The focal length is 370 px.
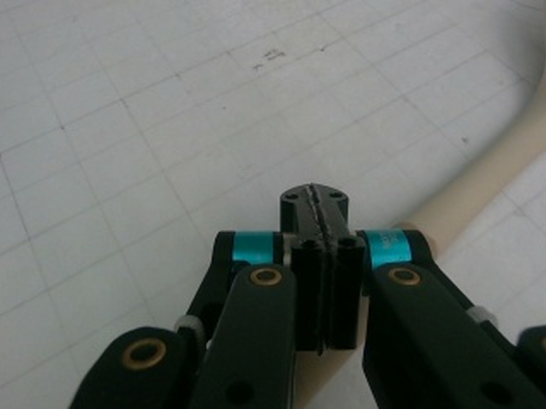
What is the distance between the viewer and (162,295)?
11.2 cm

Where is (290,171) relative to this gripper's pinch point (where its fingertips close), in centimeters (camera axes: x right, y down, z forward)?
(-0.2, -1.8, 1.9)

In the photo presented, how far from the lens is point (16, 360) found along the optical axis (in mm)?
104

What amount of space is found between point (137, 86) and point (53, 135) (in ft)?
0.12

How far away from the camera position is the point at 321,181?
0.424ft

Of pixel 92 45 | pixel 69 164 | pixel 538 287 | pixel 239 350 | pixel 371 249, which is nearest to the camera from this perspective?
pixel 239 350

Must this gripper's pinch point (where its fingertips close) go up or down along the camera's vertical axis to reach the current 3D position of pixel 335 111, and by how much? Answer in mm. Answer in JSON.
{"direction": "up", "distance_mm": 42}

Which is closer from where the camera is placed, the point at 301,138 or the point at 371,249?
the point at 371,249

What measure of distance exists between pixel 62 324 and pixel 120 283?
0.02 metres

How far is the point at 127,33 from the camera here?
16.3cm

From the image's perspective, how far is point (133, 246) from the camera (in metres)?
0.12

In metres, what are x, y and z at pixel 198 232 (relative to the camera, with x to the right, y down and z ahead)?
(-0.024, 0.009, 0.121)

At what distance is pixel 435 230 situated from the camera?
12.0cm

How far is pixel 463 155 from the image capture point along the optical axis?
0.439ft

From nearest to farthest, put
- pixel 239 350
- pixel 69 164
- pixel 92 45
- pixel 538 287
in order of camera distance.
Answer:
1. pixel 239 350
2. pixel 538 287
3. pixel 69 164
4. pixel 92 45

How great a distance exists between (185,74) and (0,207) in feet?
0.27

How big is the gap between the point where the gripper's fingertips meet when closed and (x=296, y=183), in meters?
0.02

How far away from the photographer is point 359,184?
12.8 cm

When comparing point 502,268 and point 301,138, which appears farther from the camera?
point 301,138

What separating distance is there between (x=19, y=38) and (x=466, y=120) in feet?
0.63

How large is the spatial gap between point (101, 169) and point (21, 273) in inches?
1.65

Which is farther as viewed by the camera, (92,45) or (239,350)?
(92,45)

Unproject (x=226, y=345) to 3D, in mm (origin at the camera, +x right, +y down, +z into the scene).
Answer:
(-7, 20, 52)

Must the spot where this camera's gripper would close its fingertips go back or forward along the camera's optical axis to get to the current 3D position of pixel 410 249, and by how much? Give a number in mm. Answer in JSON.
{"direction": "back", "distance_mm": 37}

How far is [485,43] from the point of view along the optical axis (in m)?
0.16

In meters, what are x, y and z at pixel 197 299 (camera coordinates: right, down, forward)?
(-0.015, 0.019, 0.073)

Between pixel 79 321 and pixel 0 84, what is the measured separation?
4.27 inches
